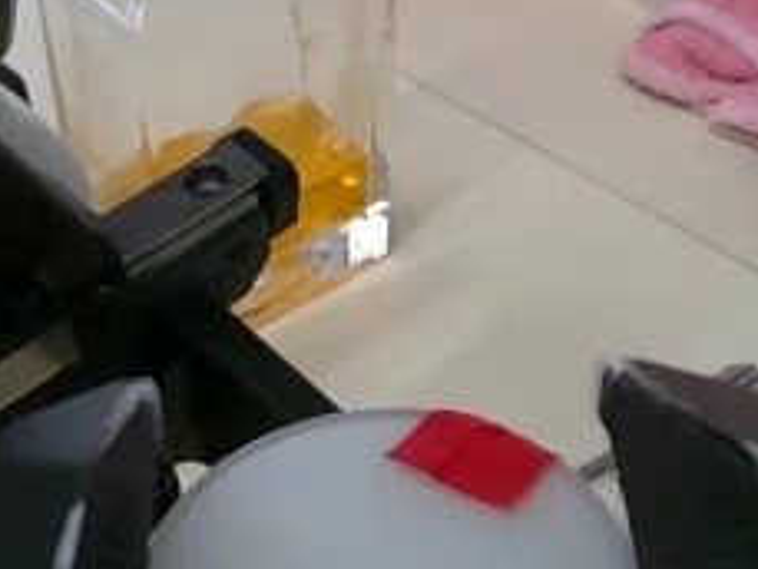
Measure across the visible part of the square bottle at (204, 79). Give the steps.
Physical span ≈ 9.7 cm
Edges: (54, 79), (392, 79)
Apparent span = 392 − 54 = 338 px
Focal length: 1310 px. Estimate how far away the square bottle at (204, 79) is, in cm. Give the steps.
Depth = focal length × physical span / apparent span = 1310 × 9.7 / 338 = 37.6 cm
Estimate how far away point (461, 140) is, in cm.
47.7
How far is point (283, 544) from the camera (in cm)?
9.8
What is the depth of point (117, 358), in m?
0.152
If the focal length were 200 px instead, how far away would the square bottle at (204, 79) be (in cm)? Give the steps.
Depth = focal length × physical span / apparent span = 200 × 9.7 / 338 = 5.7 cm
